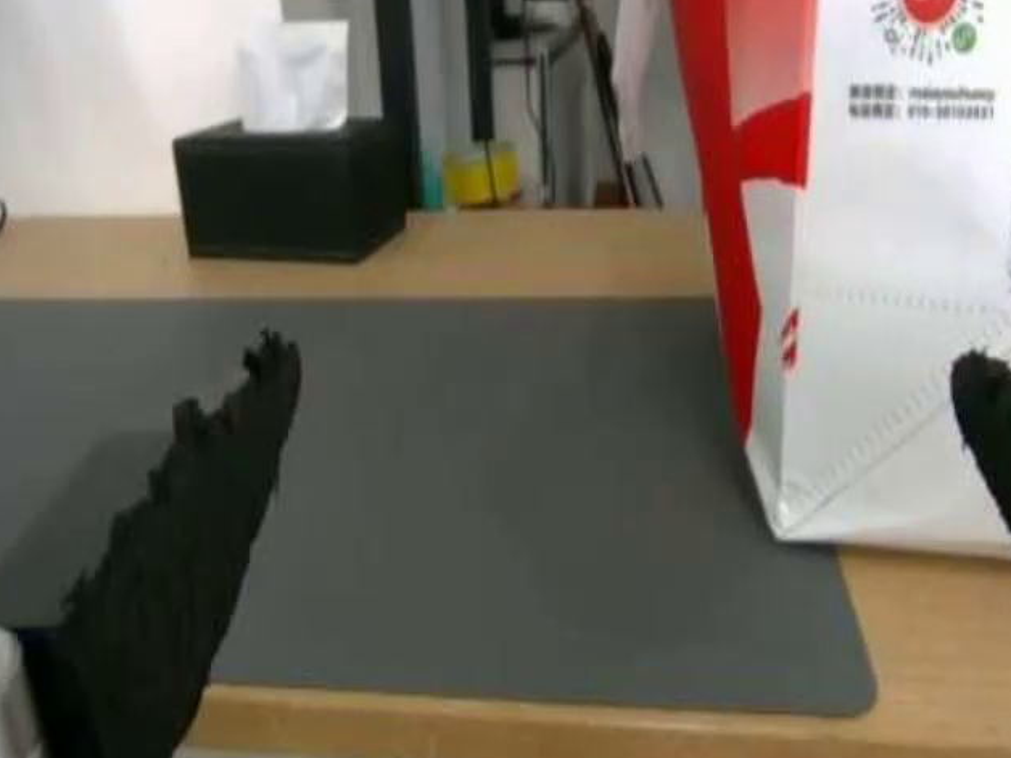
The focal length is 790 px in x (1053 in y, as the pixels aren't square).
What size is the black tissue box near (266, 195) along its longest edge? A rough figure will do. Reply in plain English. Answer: My estimate is 23 cm.
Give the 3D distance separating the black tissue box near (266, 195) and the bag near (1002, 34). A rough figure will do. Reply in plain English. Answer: roughly 66 cm
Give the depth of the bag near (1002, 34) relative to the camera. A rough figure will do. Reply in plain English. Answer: The depth is 32 cm.
